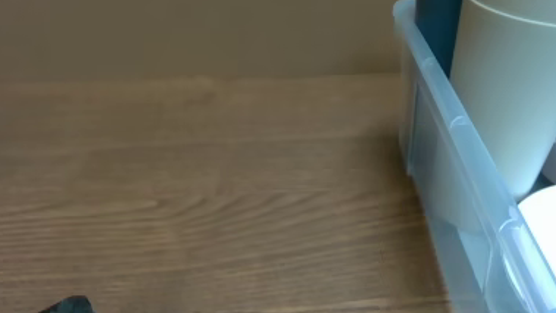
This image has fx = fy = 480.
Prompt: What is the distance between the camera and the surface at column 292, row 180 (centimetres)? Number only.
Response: 42.6

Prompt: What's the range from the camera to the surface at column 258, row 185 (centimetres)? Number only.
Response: 41.9

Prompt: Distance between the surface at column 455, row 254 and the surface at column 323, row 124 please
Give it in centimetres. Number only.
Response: 24.3

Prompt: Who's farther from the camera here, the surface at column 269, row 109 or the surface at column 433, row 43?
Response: surface at column 269, row 109

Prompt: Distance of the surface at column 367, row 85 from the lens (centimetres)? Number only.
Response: 58.8

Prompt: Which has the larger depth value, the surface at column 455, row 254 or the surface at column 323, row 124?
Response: surface at column 323, row 124

